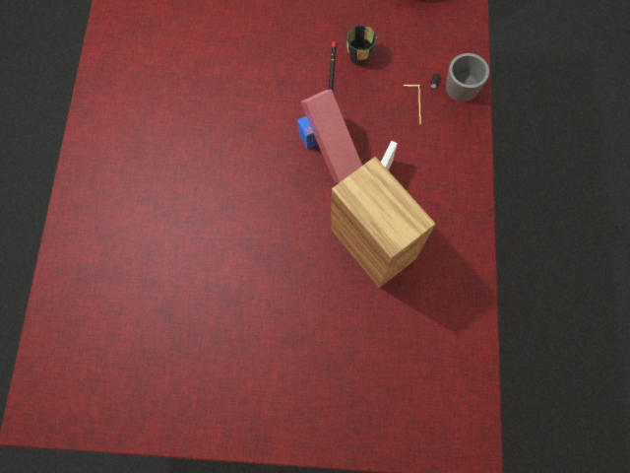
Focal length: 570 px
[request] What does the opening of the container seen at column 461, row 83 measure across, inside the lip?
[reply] 5cm
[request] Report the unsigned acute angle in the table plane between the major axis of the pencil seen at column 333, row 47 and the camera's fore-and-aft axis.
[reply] 9°
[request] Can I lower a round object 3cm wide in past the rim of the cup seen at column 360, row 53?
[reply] yes
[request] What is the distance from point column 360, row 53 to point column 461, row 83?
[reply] 17cm
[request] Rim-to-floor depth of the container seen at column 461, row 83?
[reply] 4cm
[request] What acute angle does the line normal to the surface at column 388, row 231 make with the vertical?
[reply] 0°
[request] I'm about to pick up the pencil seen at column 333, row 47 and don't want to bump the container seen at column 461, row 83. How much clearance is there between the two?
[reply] 19cm
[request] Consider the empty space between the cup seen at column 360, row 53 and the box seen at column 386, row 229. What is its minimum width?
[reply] 25cm
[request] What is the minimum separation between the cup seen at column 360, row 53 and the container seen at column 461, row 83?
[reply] 13cm
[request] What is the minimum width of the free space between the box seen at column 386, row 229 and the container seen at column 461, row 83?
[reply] 24cm
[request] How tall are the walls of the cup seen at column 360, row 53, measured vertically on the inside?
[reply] 5cm
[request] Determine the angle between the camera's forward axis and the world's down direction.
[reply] 17°
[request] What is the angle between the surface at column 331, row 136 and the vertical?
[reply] 57°
